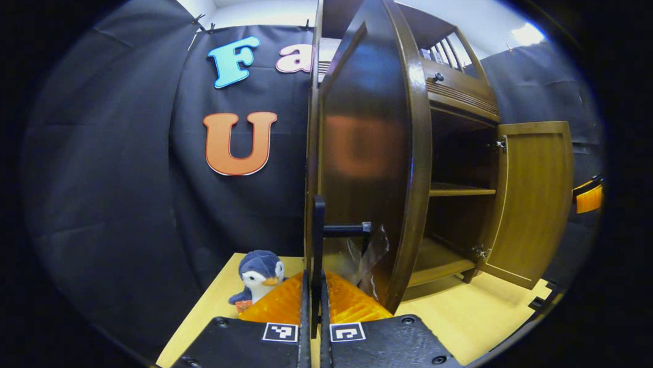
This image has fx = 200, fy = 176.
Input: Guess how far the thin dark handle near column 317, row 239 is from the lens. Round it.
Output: 11 cm.
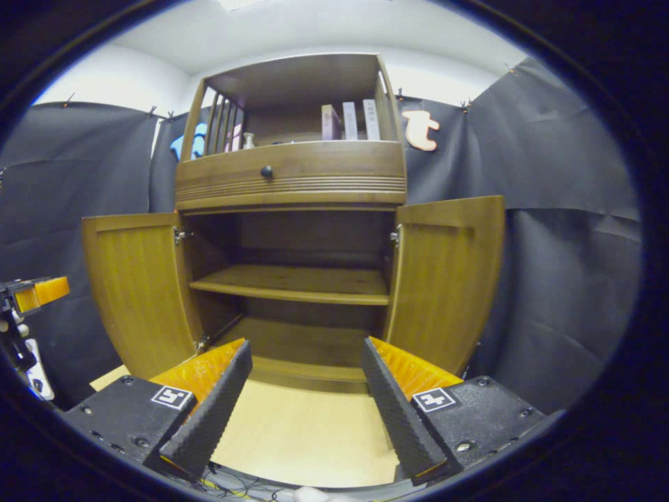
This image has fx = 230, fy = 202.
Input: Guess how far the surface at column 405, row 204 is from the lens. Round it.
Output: 43 cm.
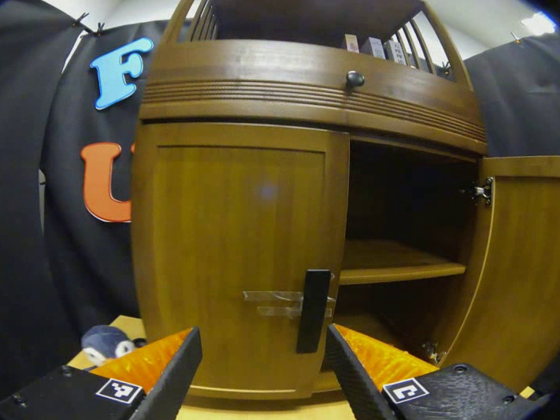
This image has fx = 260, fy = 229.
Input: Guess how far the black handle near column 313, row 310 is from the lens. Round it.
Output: 29 cm.
